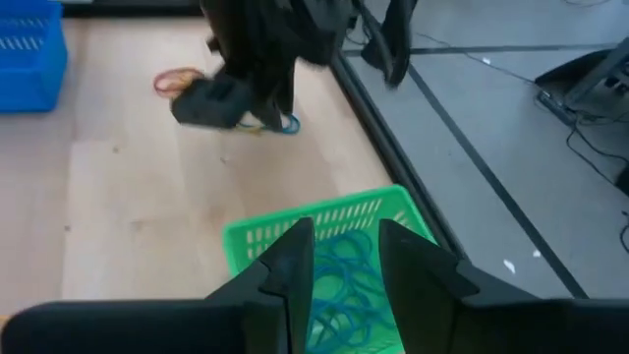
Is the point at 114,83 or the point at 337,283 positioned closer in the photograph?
the point at 337,283

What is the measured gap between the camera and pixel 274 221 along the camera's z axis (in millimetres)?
237

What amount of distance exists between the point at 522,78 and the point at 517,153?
84.3cm

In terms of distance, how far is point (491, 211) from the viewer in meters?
1.487

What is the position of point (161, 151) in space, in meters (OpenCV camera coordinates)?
(-0.152, -0.026, 0.313)

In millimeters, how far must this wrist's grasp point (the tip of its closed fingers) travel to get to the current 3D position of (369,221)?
190

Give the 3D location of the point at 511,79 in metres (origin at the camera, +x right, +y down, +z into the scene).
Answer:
(1.380, -0.702, 2.240)

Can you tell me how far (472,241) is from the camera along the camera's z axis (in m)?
1.367

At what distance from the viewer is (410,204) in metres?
0.265

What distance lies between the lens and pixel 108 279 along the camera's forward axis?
24.0cm

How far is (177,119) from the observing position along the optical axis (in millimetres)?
239

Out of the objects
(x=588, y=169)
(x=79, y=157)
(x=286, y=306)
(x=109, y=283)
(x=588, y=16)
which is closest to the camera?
(x=286, y=306)

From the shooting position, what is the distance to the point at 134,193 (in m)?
0.283

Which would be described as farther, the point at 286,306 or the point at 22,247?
the point at 22,247

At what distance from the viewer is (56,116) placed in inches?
12.31

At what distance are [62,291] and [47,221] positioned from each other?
62 mm

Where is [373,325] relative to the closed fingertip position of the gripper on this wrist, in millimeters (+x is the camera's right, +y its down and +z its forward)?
(35, 99, 144)

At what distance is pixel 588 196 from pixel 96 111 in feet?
7.058

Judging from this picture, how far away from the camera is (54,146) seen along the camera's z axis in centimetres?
29.4

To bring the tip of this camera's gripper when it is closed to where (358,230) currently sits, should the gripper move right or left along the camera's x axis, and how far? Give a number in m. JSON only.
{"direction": "right", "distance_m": 0.028}

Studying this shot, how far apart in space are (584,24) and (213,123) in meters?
4.113

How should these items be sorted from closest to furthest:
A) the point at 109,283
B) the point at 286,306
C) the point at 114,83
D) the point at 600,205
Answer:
the point at 286,306, the point at 109,283, the point at 114,83, the point at 600,205

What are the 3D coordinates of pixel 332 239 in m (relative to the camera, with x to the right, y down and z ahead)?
(0.014, 0.054, 0.285)

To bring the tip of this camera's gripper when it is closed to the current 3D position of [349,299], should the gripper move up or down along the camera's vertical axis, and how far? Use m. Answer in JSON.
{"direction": "down", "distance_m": 0.081}

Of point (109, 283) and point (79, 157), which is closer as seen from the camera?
point (109, 283)

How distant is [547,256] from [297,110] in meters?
1.516

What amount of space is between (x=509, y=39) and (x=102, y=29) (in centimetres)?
303.1
